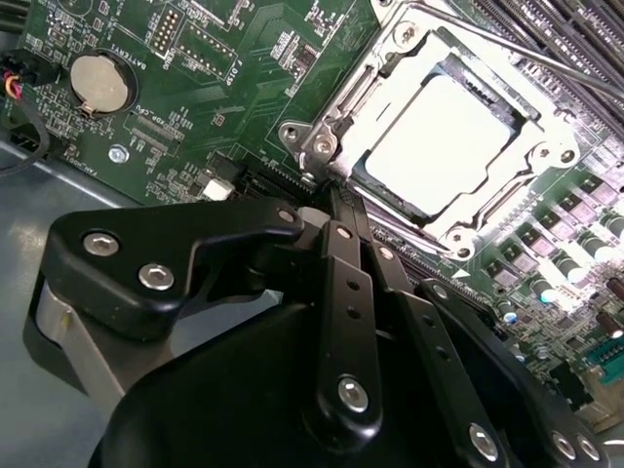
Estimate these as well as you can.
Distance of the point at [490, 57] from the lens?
The depth is 13.4 centimetres.

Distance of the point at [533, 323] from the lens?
The depth is 20.0 centimetres.

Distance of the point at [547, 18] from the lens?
The depth is 12.7 centimetres.

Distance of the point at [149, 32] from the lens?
The depth is 13.4 centimetres.

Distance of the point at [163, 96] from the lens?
The depth is 14.5 centimetres.

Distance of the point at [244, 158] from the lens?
The depth is 15.6 centimetres.

